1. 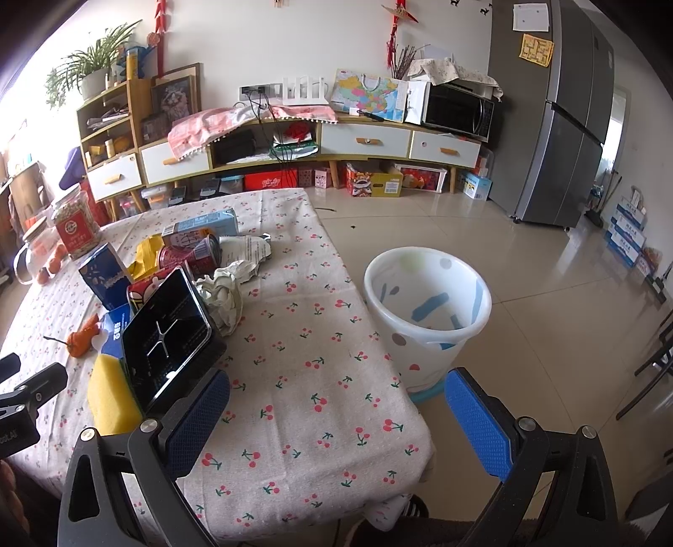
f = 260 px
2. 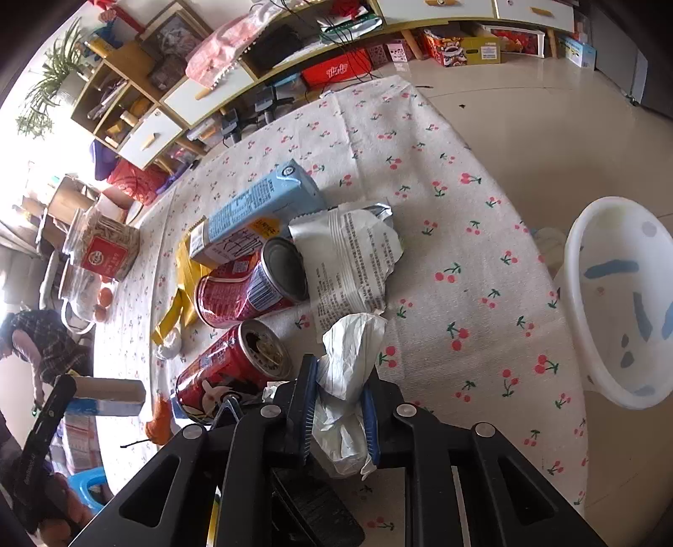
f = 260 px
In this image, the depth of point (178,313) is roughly 0.250 m.
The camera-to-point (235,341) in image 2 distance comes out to 0.151 m.
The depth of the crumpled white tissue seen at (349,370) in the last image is 0.105 m.
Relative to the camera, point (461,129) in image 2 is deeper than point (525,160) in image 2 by 0.089 m.
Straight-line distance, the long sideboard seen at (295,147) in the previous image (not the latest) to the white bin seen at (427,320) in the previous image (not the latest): 1.022 m.
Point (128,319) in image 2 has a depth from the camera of 0.312 m.
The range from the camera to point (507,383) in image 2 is 0.129 m.
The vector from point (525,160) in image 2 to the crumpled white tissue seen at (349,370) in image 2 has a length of 0.682 m.
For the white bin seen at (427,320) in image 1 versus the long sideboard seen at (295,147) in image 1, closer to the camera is the white bin.
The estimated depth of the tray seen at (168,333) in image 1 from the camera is 0.200 m.
